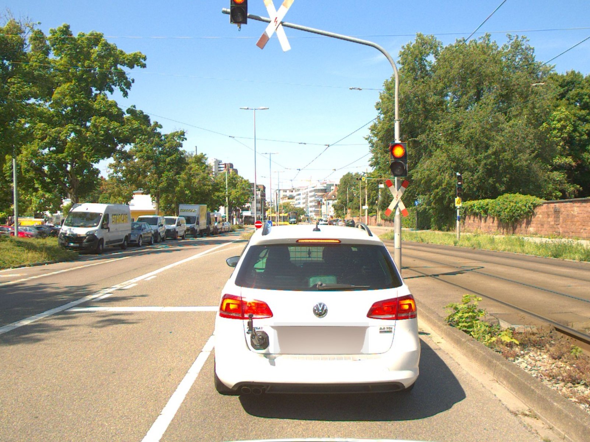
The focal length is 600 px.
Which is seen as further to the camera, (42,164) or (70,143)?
(70,143)

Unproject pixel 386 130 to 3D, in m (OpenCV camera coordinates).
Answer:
(8.91, -8.45, 57.87)

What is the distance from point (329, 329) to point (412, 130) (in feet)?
189

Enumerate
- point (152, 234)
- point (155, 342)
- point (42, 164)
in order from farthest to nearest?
1. point (152, 234)
2. point (42, 164)
3. point (155, 342)

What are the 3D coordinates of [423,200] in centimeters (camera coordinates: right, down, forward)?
(1311, -196, 6023)

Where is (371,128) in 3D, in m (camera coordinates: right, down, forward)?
(7.61, -8.83, 59.47)

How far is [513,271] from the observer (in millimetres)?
14960

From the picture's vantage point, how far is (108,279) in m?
15.5

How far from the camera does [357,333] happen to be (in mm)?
4440

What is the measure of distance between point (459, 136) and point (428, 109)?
493 centimetres

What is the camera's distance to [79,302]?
11048mm

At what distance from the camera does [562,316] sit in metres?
8.15

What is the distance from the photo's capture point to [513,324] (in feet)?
25.2

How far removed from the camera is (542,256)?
1987 centimetres

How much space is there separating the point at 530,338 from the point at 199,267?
12896 mm

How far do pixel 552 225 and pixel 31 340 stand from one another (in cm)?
3164

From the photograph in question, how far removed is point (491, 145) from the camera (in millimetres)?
50274

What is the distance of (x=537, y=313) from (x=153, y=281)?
949cm

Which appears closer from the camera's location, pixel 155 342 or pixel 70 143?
pixel 155 342

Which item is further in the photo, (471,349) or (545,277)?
(545,277)

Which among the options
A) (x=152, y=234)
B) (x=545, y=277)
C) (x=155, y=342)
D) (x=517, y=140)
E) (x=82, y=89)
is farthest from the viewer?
(x=517, y=140)

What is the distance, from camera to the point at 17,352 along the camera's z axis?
6.87 meters

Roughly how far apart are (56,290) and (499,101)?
49978 millimetres
